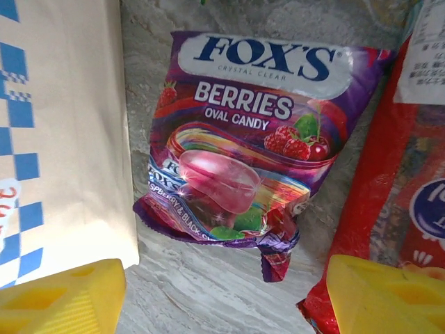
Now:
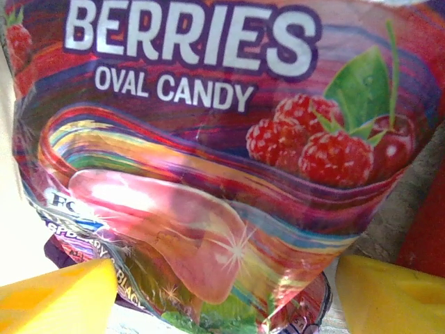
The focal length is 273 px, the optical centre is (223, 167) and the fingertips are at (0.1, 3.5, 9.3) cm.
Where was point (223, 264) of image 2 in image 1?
[248, 196]
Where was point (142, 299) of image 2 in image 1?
[199, 225]
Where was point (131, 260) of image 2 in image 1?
[194, 206]
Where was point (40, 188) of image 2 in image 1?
[162, 158]
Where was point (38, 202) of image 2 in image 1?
[157, 167]
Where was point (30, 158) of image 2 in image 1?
[160, 144]
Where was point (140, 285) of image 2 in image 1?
[199, 218]
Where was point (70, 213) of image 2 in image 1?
[173, 173]
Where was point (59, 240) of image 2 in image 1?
[150, 196]
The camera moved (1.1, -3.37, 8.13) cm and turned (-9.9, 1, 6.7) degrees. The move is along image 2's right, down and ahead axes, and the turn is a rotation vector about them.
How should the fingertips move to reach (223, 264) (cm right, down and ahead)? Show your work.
In image 1: (248, 196)
Lens distortion: small
With the camera's turn undone = (248, 196) rotated by (9.9, -1, -6.7) degrees = (244, 146)
Disparity in y = 146 - 264 = -118 px
Pixels from centre = 146 - 167 = -21 px
Depth = (focal length · move down - pixels from centre · move ahead) / disparity = (273 · (-3.37) - (-21) · 8.13) / (-118) = (-920.01 - (-170.73)) / (-118) = -749.28 / (-118) = 6.3 cm
Right of the camera = (x - centre x) · depth / focal length = (223 - 223) · 6.3 / 273 = 0.0 cm
Down from the camera = (y - centre y) · depth / focal length = (264 - 167) · 6.3 / 273 = 2.2 cm
Offset = (right, down, depth) - fingertips = (0.0, 2.2, 6.3) - (0.1, 3.5, 9.3) = (-0.1, -1.3, -3.0) cm
Between the fingers? no
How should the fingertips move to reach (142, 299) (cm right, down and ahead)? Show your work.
In image 1: (199, 225)
Lens distortion: small
With the camera's turn undone = (199, 225) rotated by (9.9, -1, -6.7) degrees = (199, 180)
Disparity in y = 180 - 299 = -119 px
Pixels from centre = 180 - 167 = 13 px
Depth = (focal length · move down - pixels from centre · move ahead) / disparity = (273 · (-3.37) - 13 · 8.13) / (-119) = (-920.01 - 105.69) / (-119) = -1025.7 / (-119) = 8.6 cm
Right of the camera = (x - centre x) · depth / focal length = (142 - 223) · 8.6 / 273 = -2.6 cm
Down from the camera = (y - centre y) · depth / focal length = (299 - 167) · 8.6 / 273 = 4.2 cm
Offset = (right, down, depth) - fingertips = (-2.6, 4.2, 8.6) - (0.1, 3.5, 9.3) = (-2.7, 0.7, -0.7) cm
Between the fingers? maybe
